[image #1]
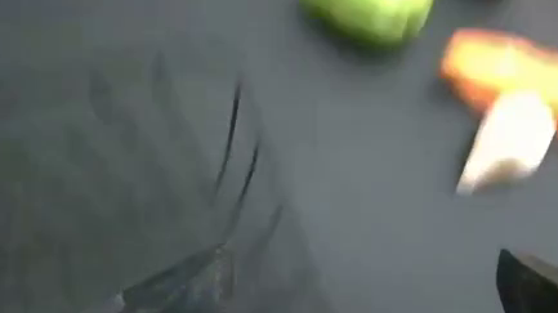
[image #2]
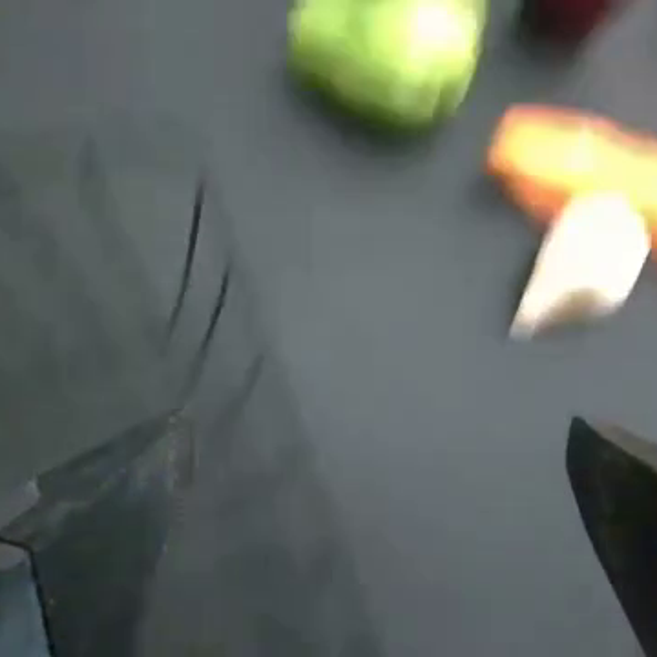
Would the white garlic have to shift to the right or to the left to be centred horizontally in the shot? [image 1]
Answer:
left
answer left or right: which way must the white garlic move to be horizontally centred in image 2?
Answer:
left
